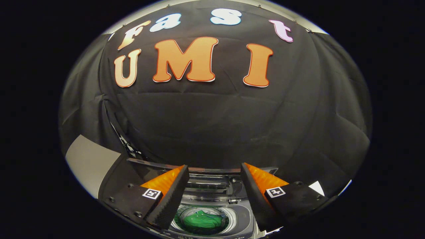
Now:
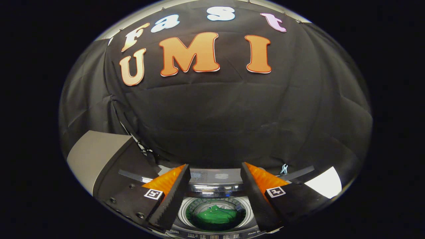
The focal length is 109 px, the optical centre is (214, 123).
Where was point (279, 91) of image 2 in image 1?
[273, 106]
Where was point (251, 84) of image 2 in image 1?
[246, 97]
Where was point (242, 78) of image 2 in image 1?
[237, 91]
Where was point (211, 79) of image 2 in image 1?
[204, 89]
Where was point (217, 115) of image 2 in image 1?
[207, 126]
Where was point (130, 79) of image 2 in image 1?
[123, 80]
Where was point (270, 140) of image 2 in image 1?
[258, 153]
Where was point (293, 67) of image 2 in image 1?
[291, 81]
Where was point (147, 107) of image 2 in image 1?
[138, 111]
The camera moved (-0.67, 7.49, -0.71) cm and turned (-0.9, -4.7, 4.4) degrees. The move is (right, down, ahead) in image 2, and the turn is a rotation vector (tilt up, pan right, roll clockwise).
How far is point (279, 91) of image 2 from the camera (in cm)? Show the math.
In image 1: (273, 106)
Lens distortion: too large to triangulate
Depth: about 61.3 cm
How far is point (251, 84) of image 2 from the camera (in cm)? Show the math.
In image 1: (246, 97)
Lens distortion: too large to triangulate
Depth: about 61.4 cm
